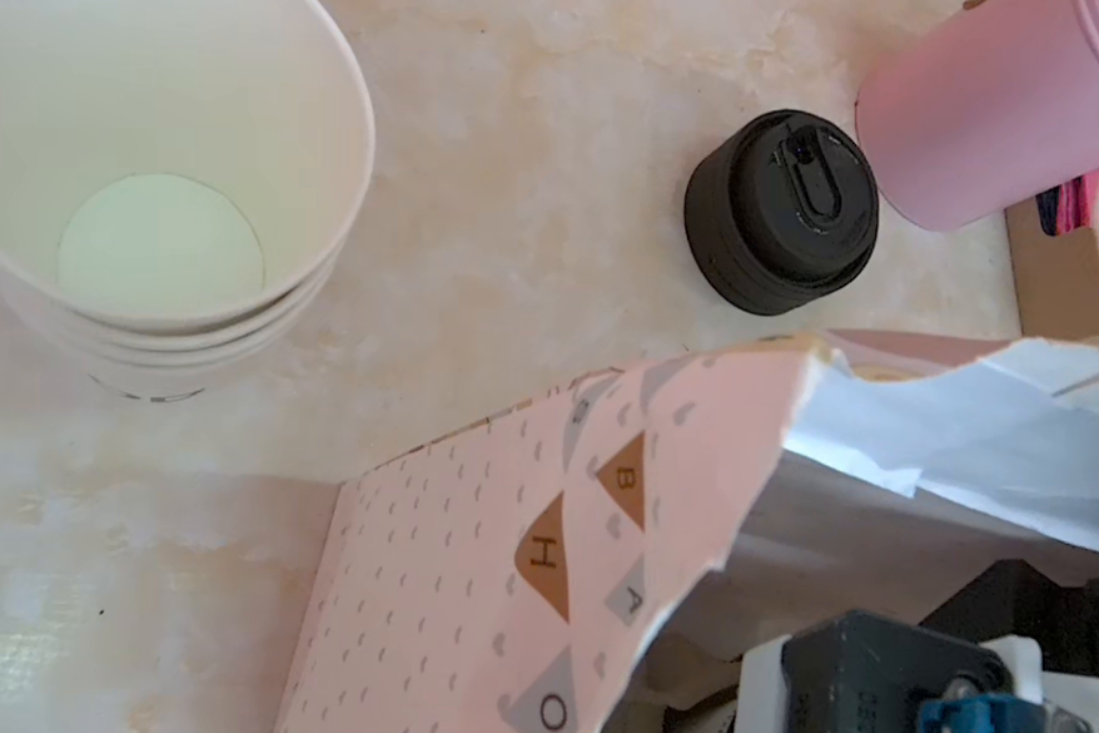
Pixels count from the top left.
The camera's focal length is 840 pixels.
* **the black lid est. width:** 9 centimetres
